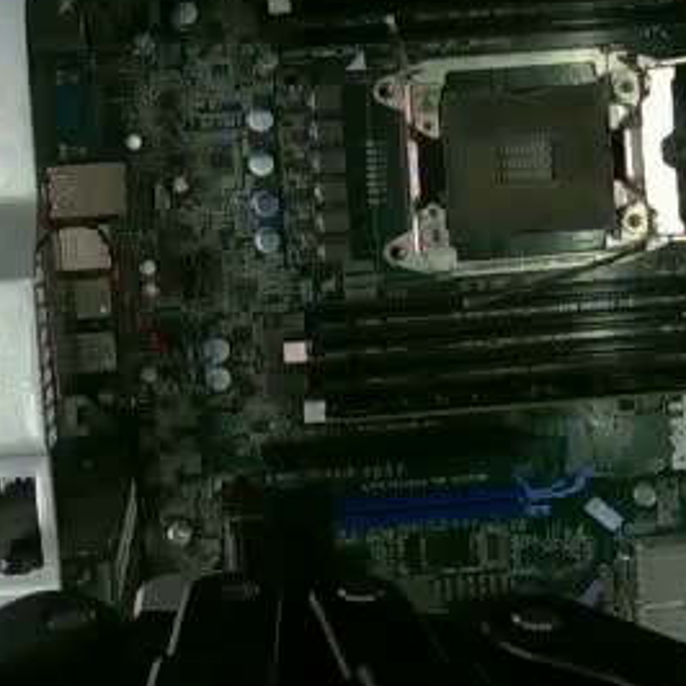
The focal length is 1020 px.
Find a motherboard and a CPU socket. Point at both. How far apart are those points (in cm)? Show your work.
Motherboard: at (483, 228), depth ≈ 35.1 cm
CPU socket: at (517, 145), depth ≈ 35.1 cm
Offset across the image ≈ 3.1 cm
Depth offset = 35.1 - 35.1 = 0.0 cm
Total distance = sqrt(offset across the image^2 + depth offset^2) = sqrt(3.1^2 + 0.0^2) = 3.1 cm
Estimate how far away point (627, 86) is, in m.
0.35
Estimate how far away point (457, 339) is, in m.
0.35
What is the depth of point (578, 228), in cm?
35.2
